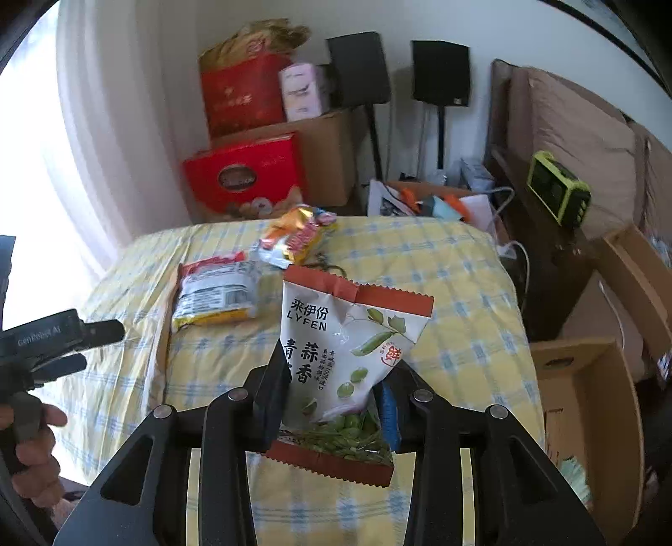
What distance is the point at (430, 261) from the camera at (centimetres)? Return JSON. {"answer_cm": 25.1}
the depth at the point at (387, 463) (centimetres)? Return JSON. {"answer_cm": 8.0}
What's the range from the camera to the point at (148, 159) (centimetres)? Return JSON. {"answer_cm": 43.0}
The point at (347, 247) or the point at (493, 148): which one is farther away from the camera? Return JSON. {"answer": "point at (493, 148)"}
What distance is the point at (497, 152) from the camera at (centimetres)? Return JSON. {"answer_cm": 64.2}
how far away is the point at (347, 247) from the point at (387, 463)
(in centimetres) Return JSON. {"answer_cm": 23.1}
How far does the point at (368, 100) lie from the point of view of this shot (centimetres)? Return JSON. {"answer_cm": 58.7}
